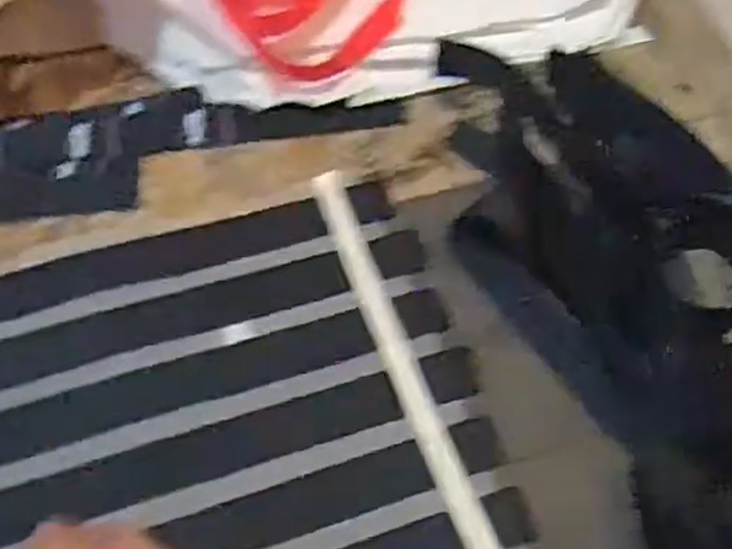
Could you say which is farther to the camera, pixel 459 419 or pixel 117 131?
pixel 117 131

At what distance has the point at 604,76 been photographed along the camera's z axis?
1.601 feet

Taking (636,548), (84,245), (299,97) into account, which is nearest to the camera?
(636,548)

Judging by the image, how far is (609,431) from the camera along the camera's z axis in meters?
0.40

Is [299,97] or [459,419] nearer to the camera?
[459,419]

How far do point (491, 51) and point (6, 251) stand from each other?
0.29 m

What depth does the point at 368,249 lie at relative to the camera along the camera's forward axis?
0.44 metres

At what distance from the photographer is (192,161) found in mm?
469

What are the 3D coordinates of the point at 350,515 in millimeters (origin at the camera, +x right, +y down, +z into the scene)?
(-7, 106, 373)

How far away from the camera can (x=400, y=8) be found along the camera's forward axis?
502 millimetres

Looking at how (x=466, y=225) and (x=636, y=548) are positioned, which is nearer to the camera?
(x=636, y=548)

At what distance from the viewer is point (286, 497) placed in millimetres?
371

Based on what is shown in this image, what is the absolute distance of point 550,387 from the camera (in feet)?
1.35

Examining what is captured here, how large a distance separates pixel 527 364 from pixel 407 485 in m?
0.09

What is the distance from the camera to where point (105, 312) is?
1.384ft

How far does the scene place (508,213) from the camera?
461 mm

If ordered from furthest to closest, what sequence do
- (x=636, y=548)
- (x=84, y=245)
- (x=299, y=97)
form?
(x=299, y=97), (x=84, y=245), (x=636, y=548)

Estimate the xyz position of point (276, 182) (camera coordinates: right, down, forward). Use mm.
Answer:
(-49, -50, 464)

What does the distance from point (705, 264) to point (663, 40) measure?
159 millimetres

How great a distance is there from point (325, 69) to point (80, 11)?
16.7cm

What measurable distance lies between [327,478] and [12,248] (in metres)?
0.20

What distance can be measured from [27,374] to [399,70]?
10.24 inches

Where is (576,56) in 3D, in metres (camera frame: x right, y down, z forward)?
(0.123, -0.127, 0.494)
